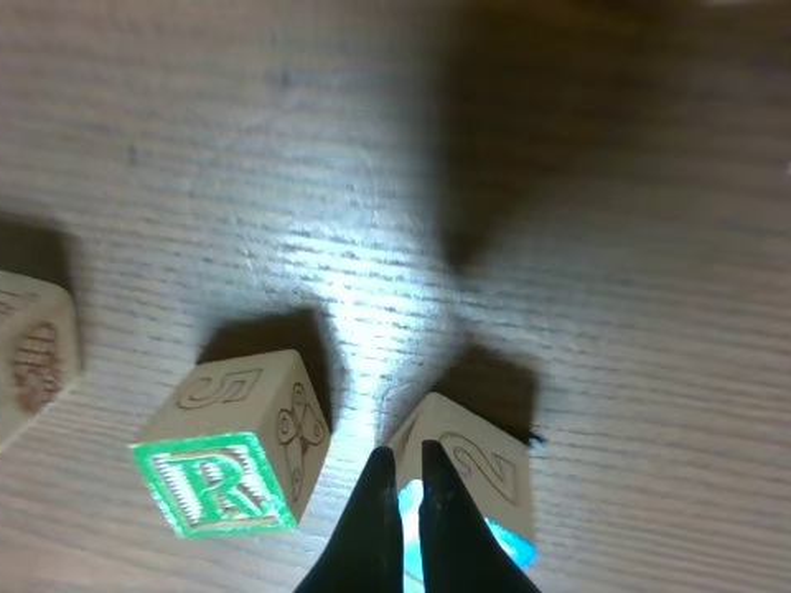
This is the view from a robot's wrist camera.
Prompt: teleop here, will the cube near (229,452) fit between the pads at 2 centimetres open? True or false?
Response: False

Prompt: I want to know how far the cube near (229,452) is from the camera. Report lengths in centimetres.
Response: About 10.8 centimetres

